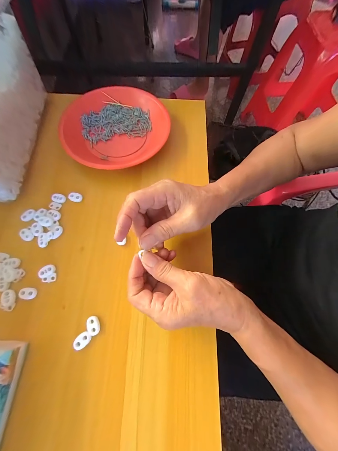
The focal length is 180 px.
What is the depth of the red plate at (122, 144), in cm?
33.7
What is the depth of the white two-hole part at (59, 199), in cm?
29.5
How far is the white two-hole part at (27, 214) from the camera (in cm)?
28.3
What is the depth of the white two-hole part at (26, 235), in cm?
27.2
